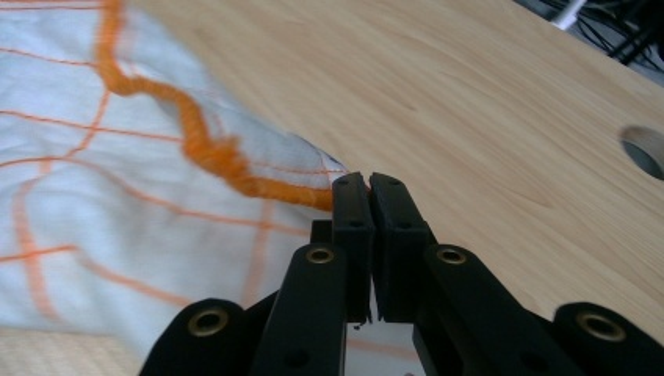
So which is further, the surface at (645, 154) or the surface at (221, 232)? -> The surface at (645, 154).
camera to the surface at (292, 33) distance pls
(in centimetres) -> About 23.7 cm.
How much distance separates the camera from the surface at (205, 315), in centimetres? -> About 5.9 cm.
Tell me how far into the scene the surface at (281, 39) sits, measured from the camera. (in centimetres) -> About 23.2 cm.
